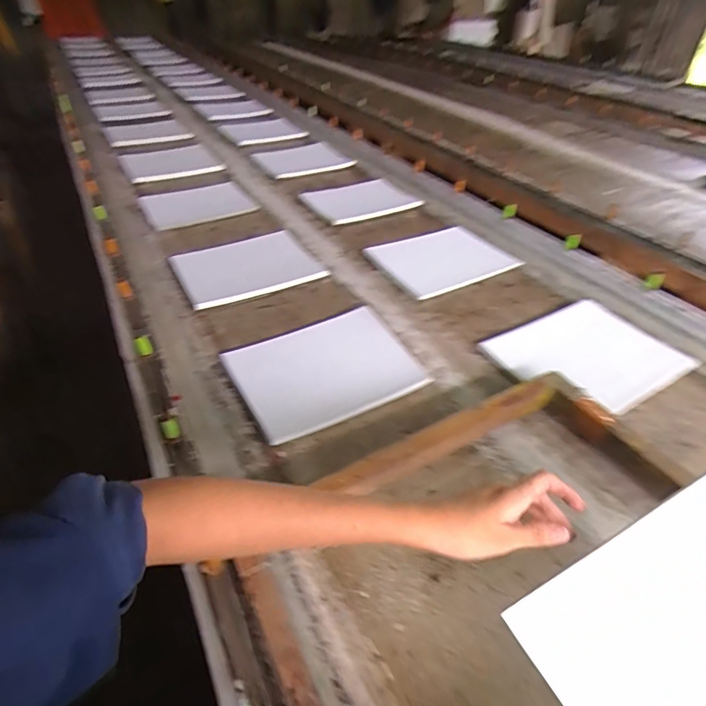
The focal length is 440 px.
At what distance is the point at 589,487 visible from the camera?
0.56 m

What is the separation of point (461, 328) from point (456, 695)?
0.55 metres

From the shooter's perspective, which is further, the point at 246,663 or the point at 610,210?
the point at 610,210

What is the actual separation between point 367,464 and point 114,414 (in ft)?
3.70

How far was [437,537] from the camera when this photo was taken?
12.74 inches

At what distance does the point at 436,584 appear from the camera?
46.8cm

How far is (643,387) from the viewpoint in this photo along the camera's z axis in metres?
0.68

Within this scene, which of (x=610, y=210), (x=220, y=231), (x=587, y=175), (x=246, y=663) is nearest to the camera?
(x=246, y=663)

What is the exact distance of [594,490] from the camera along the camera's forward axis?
557 millimetres

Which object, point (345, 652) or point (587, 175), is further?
point (587, 175)

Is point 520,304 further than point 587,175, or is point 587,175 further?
point 587,175

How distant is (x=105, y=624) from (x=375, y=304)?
66.4 centimetres

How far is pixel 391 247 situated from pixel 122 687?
0.88 m

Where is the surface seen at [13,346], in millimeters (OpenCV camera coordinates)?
(-1011, -20, 1312)

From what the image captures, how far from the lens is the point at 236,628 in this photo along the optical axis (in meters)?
0.40

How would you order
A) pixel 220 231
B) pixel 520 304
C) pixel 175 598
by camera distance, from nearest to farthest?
pixel 175 598, pixel 520 304, pixel 220 231

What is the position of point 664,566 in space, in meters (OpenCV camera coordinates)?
(0.230, 0.158, 0.326)

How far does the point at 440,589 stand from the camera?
1.521 ft

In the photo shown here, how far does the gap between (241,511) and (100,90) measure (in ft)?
8.12

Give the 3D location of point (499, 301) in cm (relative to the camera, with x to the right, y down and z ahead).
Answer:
(29.1, -10.3, 87.7)

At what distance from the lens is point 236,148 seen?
155.3 cm

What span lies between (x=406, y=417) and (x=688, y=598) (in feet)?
1.22

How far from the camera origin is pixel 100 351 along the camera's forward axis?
56.59 inches
